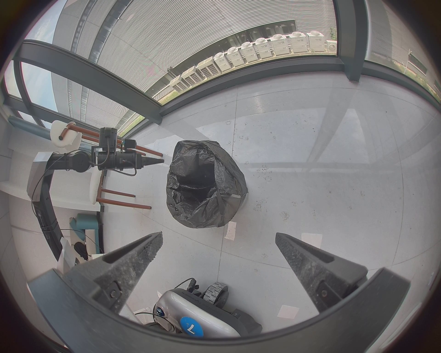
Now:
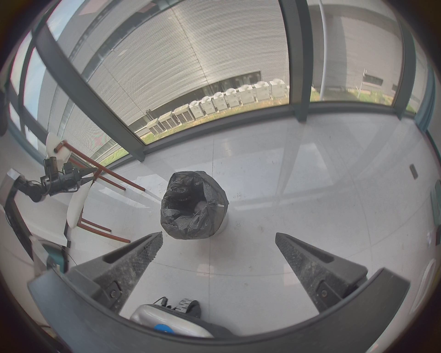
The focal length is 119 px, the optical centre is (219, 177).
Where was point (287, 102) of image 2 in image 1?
[333, 54]
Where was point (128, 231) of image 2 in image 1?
[149, 198]
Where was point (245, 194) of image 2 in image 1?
[273, 168]
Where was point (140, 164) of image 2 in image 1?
[158, 127]
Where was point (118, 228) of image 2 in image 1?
[141, 194]
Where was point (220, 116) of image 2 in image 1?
[245, 65]
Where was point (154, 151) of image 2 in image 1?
[172, 111]
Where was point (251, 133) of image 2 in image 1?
[287, 87]
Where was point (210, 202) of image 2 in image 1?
[221, 191]
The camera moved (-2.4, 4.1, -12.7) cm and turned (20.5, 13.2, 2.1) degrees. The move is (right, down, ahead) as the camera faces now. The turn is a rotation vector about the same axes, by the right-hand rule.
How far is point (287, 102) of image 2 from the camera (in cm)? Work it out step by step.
Match in image 1: (333, 54)
Lens distortion: too large to triangulate
Estimated depth ≈ 72.1 cm
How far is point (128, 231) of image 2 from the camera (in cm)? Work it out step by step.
Match in image 1: (149, 198)
Lens distortion: too large to triangulate
Estimated depth ≈ 73.5 cm
